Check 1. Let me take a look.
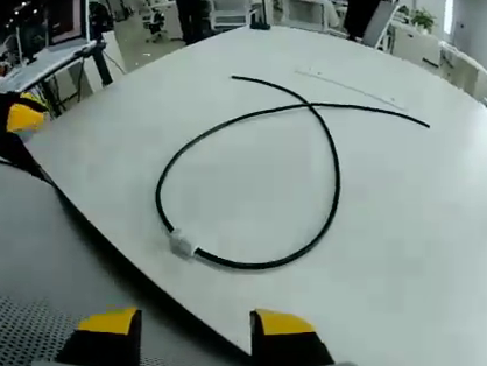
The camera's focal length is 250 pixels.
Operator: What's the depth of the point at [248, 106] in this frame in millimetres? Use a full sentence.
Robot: The estimated depth of the point at [248, 106] from the camera is 438 mm.
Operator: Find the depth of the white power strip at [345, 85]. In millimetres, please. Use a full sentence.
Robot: In this image, the depth of the white power strip at [345, 85] is roughly 520 mm.
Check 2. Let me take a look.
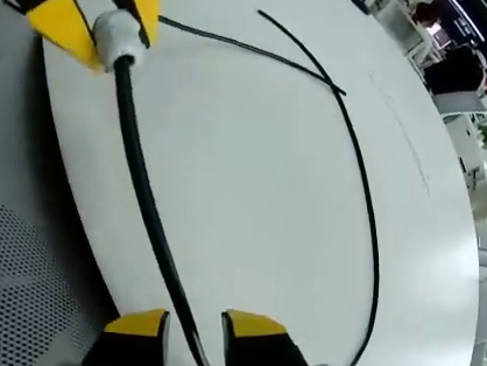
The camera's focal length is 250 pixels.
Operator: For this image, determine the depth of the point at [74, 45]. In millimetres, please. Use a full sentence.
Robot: The range from the camera to the point at [74, 45] is 71 mm.
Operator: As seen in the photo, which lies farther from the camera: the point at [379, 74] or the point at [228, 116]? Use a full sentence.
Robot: Seen from the camera, of the point at [379, 74] and the point at [228, 116] the further one is the point at [379, 74].
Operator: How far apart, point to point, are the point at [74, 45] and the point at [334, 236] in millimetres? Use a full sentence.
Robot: The point at [74, 45] and the point at [334, 236] sit about 266 mm from each other.
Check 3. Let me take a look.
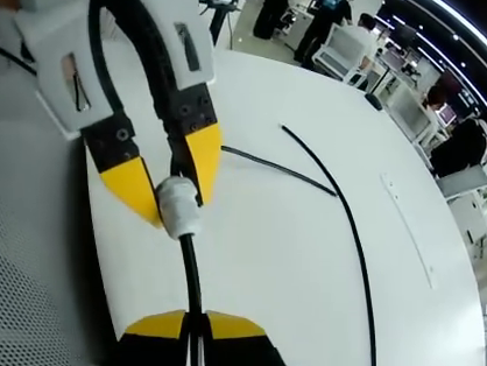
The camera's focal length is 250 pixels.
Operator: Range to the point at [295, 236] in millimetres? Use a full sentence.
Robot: From the viewpoint of this photo, the point at [295, 236] is 297 mm away.
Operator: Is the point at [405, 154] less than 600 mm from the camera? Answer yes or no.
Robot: no
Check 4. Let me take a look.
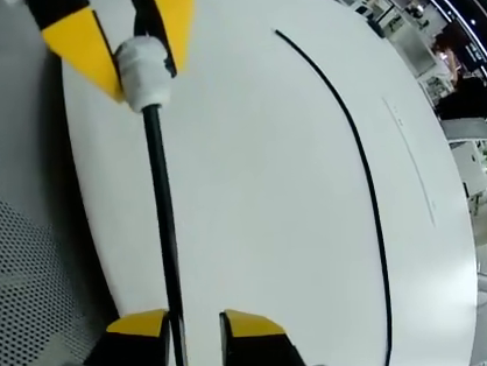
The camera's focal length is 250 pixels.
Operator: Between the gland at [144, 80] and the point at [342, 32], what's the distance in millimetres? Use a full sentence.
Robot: The gland at [144, 80] and the point at [342, 32] are 647 mm apart.
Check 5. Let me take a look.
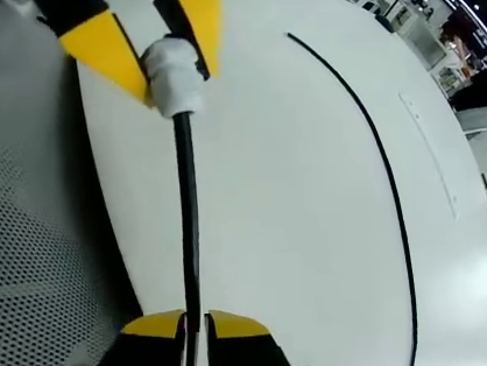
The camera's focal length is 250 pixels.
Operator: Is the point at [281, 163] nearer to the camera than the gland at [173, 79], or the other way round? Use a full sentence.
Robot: In the comparison between the gland at [173, 79] and the point at [281, 163], the closer to the camera is the gland at [173, 79].
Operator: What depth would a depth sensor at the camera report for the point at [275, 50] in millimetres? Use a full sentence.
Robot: The distance from the camera to the point at [275, 50] comes out to 309 mm.
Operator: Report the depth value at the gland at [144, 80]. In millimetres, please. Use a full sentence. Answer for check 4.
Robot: The depth at the gland at [144, 80] is 80 mm.
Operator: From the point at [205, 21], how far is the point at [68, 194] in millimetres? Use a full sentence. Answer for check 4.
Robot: From the point at [205, 21] to the point at [68, 194] it is 285 mm.
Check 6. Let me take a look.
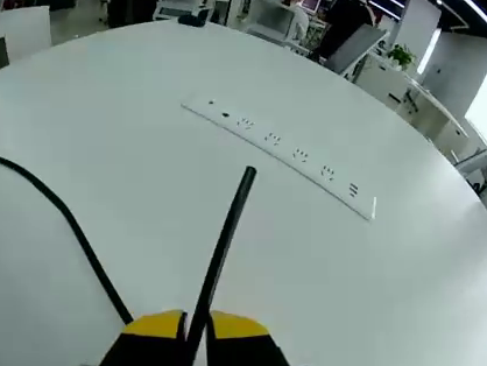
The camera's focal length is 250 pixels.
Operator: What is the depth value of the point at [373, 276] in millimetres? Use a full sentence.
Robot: In this image, the depth of the point at [373, 276] is roughly 213 mm.
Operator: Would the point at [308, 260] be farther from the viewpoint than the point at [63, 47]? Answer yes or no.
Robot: no
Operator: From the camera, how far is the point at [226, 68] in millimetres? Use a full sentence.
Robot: The photo places the point at [226, 68] at a depth of 453 mm.
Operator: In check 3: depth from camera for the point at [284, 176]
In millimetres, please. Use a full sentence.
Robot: From where the picture was taken, the point at [284, 176] is about 356 mm away.
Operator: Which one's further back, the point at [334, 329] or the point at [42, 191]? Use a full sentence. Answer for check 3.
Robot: Comparing how far the point at [334, 329] and the point at [42, 191] are from the camera, the farther is the point at [334, 329].
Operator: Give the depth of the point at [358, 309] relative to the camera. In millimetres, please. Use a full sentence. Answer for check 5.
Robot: The camera sees the point at [358, 309] at a depth of 205 mm.
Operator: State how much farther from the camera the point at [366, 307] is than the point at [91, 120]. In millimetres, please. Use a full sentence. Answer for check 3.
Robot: Measured from the camera, the point at [366, 307] sits behind the point at [91, 120] by 194 mm.
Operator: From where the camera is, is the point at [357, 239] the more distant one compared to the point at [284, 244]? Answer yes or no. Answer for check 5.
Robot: yes
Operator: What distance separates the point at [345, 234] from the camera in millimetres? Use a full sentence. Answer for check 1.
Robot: The distance between the lens and the point at [345, 234] is 262 mm.
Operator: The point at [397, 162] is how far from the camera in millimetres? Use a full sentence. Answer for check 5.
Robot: From where the picture was taken, the point at [397, 162] is about 319 mm away.
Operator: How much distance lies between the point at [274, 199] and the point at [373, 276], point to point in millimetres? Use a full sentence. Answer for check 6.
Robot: Taking depth into account, the point at [274, 199] and the point at [373, 276] are 131 mm apart.
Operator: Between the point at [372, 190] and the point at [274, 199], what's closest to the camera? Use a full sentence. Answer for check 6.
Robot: Between the point at [372, 190] and the point at [274, 199], the one closer to the camera is the point at [274, 199].
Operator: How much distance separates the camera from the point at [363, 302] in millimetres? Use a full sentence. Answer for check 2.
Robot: Along the camera's viewing axis, the point at [363, 302] is 245 mm out.
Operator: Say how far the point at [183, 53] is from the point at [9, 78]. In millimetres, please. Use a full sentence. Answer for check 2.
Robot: The distance separating the point at [183, 53] and the point at [9, 78] is roughly 191 mm.
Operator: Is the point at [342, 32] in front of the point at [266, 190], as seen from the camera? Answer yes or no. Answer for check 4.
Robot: no
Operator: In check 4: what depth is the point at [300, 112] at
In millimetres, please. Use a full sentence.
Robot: The range from the camera to the point at [300, 112] is 295 mm.
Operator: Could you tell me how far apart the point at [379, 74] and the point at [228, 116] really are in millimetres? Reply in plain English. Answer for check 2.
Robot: Straight-line distance, the point at [379, 74] to the point at [228, 116]: 463 mm.
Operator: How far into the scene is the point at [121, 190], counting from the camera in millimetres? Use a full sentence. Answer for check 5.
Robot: The distance from the camera to the point at [121, 190] is 169 mm.
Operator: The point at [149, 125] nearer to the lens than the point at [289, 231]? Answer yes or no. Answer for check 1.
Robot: no
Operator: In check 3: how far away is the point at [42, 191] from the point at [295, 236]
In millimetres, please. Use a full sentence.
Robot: Going straight from the point at [295, 236] to the point at [42, 191] covers 294 mm.
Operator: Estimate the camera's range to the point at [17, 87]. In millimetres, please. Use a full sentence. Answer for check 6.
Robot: The range from the camera to the point at [17, 87] is 264 mm.
